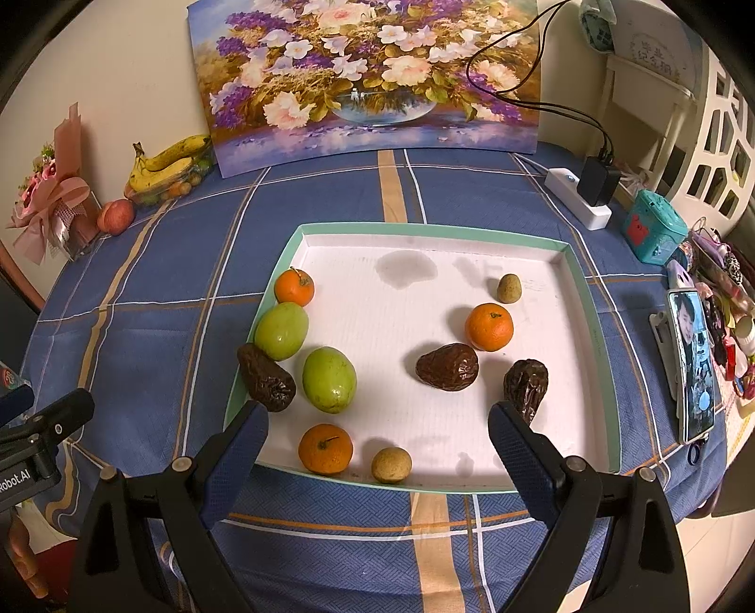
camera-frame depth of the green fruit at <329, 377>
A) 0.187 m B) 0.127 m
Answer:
A
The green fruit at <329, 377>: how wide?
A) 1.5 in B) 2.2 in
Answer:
A
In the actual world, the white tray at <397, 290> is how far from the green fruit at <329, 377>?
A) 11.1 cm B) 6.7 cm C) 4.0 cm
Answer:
A
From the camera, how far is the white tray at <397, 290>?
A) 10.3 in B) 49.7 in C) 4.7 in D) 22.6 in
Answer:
A
